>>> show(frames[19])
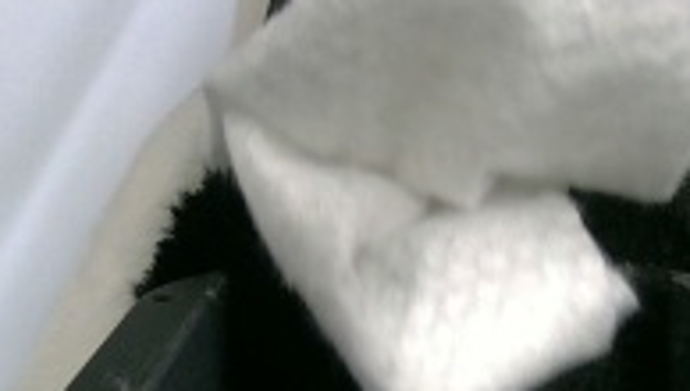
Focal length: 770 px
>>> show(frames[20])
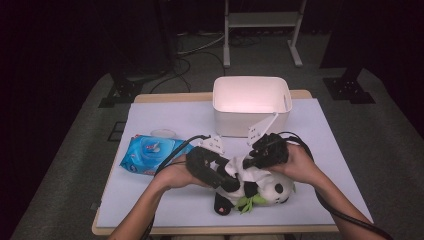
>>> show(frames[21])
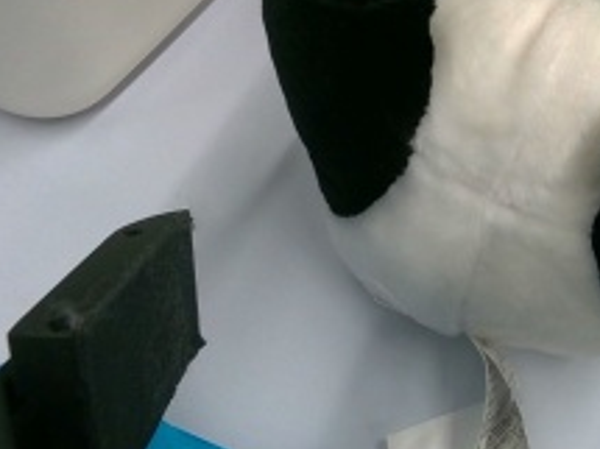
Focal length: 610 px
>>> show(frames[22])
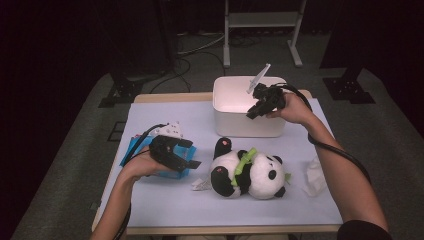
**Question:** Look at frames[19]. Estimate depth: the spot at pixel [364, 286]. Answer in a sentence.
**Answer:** The camera sees the spot at pixel [364, 286] at a depth of 91 mm.

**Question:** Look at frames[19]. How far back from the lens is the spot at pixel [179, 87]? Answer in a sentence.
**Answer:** The depth at the spot at pixel [179, 87] is 286 mm.

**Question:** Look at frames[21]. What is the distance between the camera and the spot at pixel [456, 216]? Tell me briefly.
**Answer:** The depth of the spot at pixel [456, 216] is 165 mm.

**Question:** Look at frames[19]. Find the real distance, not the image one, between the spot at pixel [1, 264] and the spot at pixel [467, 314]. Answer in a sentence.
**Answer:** Taking depth into account, the spot at pixel [1, 264] and the spot at pixel [467, 314] are 191 mm apart.

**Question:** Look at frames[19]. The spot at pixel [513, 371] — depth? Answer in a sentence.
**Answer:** The distance between the lens and the spot at pixel [513, 371] is 92 mm.

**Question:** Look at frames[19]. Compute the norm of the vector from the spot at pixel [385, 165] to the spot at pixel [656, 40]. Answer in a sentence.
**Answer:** The spot at pixel [385, 165] and the spot at pixel [656, 40] are 32 mm apart.

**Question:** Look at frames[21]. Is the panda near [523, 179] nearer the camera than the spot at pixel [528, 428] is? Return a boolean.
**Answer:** true

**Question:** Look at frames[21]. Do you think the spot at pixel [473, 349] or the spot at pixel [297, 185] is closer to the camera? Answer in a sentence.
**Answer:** Comparing how far the spot at pixel [473, 349] and the spot at pixel [297, 185] are from the camera, the nearer is the spot at pixel [473, 349].

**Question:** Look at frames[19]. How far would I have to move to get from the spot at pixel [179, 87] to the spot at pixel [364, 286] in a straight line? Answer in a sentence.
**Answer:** The direct distance between the spot at pixel [179, 87] and the spot at pixel [364, 286] works out to 210 mm.

